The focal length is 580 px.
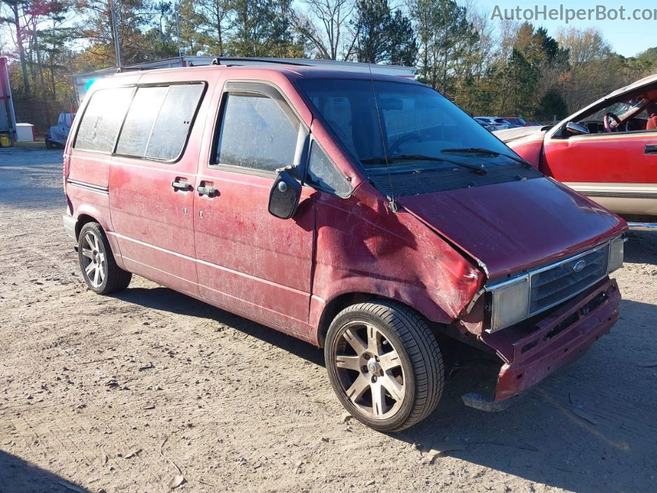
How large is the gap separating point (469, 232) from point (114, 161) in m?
3.26

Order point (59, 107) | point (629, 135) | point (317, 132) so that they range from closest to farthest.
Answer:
point (317, 132) < point (629, 135) < point (59, 107)

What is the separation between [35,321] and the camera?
193 inches

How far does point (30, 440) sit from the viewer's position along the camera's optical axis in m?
3.22

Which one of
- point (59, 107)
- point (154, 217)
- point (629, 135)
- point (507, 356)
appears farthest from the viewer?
point (59, 107)

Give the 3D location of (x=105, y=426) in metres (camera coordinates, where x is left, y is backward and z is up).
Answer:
(1.28, -3.34, -1.04)

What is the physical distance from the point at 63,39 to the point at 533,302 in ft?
153

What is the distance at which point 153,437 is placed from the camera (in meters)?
3.23

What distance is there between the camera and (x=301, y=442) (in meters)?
3.16

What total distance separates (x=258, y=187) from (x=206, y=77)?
3.70ft

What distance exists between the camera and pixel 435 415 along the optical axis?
3.41 metres

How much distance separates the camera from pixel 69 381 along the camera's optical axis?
388 centimetres

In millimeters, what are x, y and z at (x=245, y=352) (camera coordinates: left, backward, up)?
(611, -4273, -779)

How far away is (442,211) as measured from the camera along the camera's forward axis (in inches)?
121

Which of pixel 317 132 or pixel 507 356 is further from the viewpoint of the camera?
pixel 317 132

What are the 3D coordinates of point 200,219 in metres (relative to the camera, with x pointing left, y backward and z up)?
(0.90, -4.05, 0.19)

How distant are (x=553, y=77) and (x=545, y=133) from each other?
42.2m

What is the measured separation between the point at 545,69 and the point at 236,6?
24.5m

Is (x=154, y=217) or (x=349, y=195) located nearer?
(x=349, y=195)

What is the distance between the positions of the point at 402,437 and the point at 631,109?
5.46 meters

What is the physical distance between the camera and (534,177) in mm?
3936

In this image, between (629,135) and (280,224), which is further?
(629,135)

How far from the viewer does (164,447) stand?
3140 millimetres
